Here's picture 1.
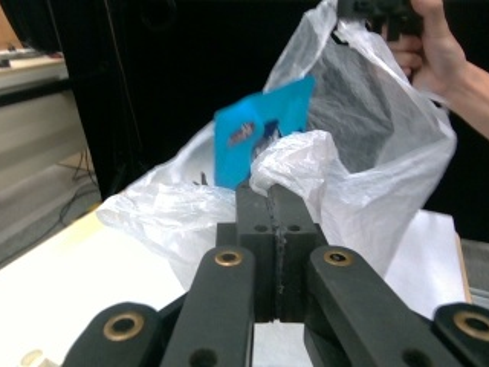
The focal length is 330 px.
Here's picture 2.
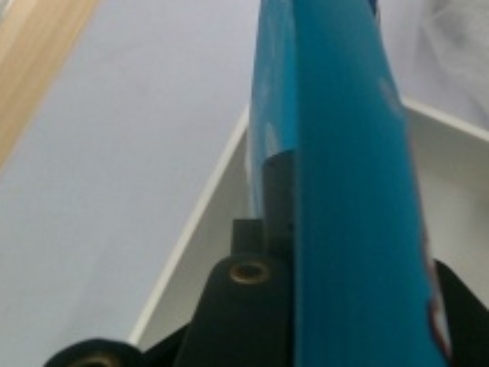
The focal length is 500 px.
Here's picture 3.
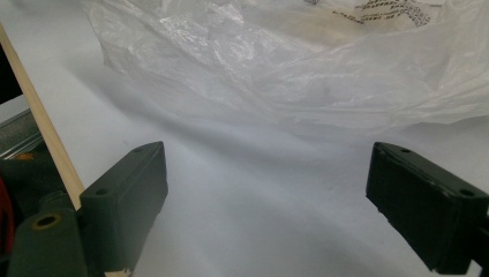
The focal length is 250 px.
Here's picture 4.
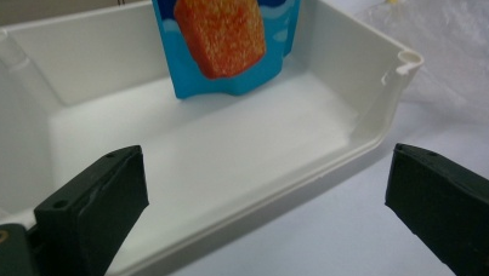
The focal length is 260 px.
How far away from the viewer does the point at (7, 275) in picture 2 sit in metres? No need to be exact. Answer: about 0.3 meters
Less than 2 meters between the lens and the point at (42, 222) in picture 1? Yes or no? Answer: yes
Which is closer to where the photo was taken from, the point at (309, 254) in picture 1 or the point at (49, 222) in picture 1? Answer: the point at (309, 254) in picture 1
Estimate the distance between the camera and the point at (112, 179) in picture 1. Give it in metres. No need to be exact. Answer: about 1.6 meters
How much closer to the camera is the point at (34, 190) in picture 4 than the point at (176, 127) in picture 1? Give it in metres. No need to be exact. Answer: 1.4 meters
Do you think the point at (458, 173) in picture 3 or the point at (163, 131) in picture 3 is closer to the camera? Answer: the point at (458, 173) in picture 3
